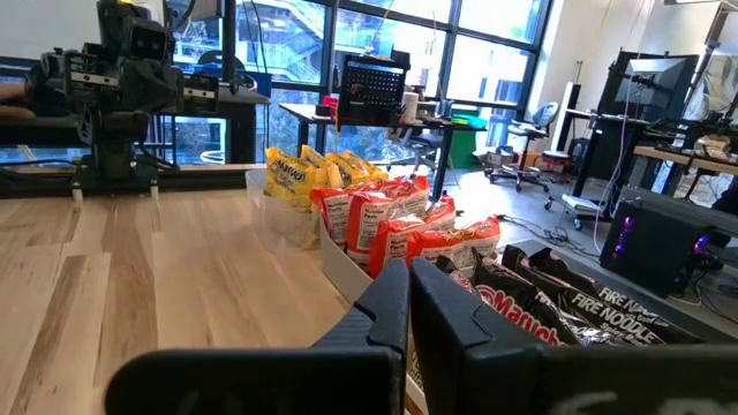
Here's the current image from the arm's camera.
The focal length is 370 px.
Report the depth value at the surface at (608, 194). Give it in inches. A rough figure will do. Around 132 inches.
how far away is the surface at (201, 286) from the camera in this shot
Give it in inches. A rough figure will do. 16 inches or so.
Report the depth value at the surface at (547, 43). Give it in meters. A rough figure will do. It's 4.76 meters away.
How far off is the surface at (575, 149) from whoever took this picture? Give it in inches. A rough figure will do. Approximately 194 inches.
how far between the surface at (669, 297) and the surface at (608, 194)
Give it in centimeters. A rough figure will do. approx 124 centimeters
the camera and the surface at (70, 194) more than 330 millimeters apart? Yes.
